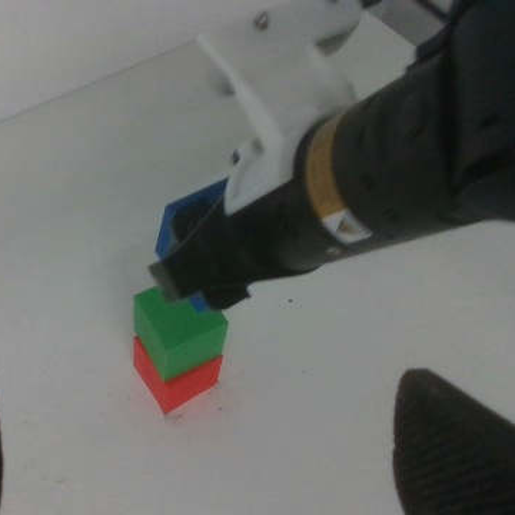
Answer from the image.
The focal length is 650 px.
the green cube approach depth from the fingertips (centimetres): 28.2
